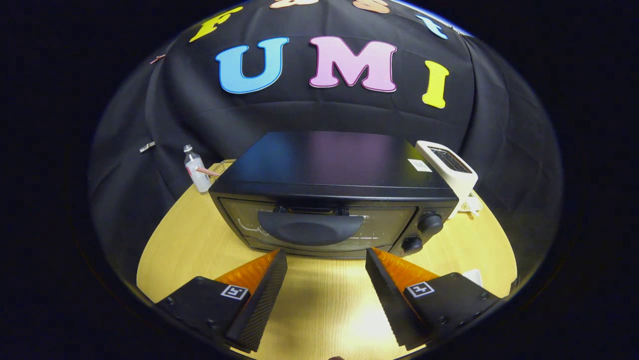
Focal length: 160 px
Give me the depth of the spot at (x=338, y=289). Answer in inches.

I'd say 8.4 in.

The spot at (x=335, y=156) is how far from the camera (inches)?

Around 8.7 in.

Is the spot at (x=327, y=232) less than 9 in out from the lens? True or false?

true

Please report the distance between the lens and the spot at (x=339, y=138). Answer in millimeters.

Close to 289 mm.

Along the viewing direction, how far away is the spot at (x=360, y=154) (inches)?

Roughly 9.0 in from the viewpoint.

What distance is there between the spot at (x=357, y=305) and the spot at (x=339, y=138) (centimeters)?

Roughly 33.1 cm.

